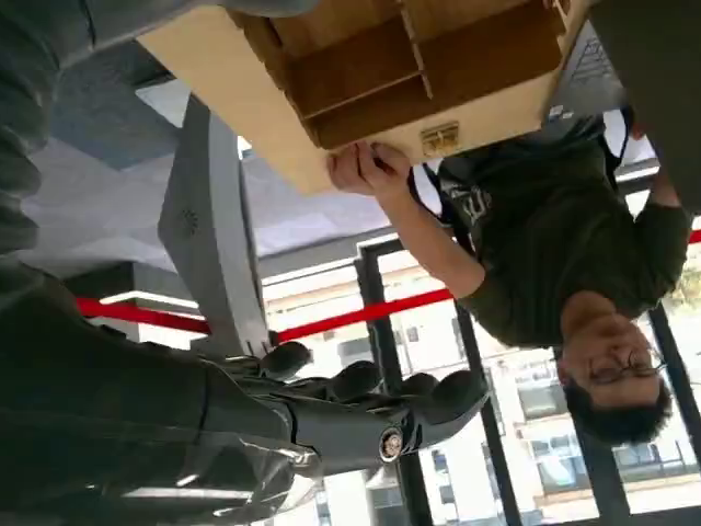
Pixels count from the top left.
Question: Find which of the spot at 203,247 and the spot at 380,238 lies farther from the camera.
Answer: The spot at 380,238

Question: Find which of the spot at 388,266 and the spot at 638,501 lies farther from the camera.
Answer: The spot at 388,266

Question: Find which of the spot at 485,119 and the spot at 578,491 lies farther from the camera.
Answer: The spot at 578,491

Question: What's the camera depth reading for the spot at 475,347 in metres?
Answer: Around 3.35 m

